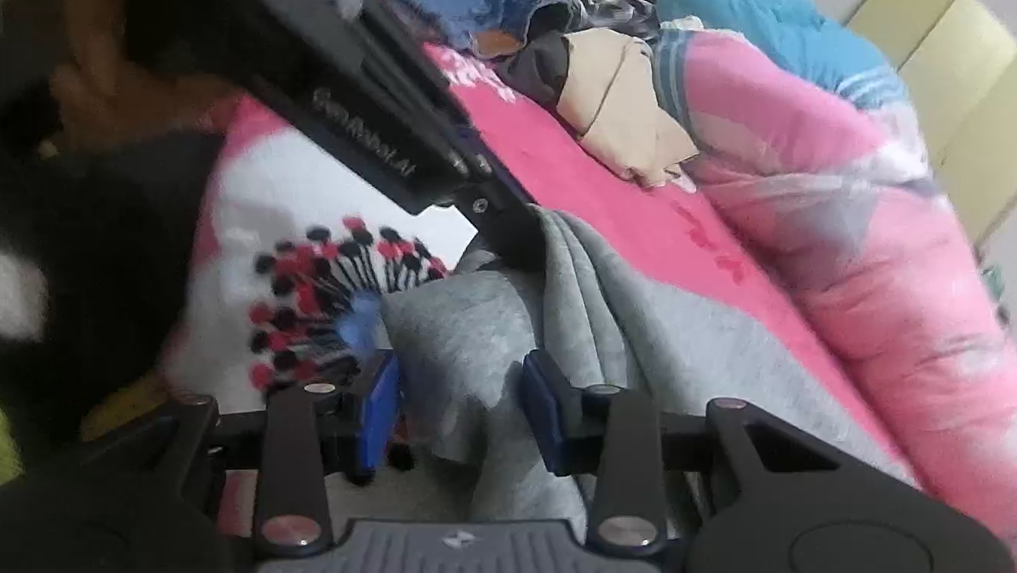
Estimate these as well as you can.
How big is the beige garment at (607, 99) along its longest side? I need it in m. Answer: 0.191 meters
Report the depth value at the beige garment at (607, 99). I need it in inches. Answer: 23.1 inches
